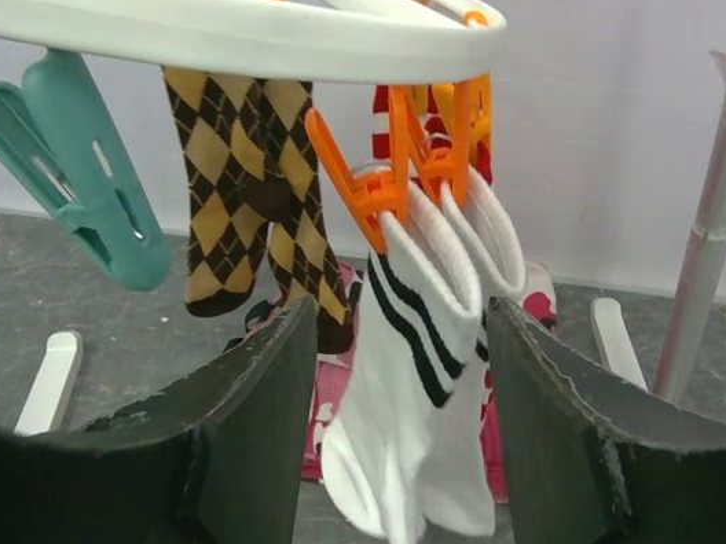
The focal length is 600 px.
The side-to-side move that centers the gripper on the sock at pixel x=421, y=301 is 0.006 m to the right.
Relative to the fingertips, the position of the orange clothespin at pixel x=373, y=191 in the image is higher.
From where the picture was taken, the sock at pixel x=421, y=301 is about 0.199 m away.
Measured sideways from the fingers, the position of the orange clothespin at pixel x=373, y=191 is 0.010 m to the left.
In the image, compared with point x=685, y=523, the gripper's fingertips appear higher.
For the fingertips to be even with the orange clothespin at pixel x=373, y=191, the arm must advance 0.056 m.
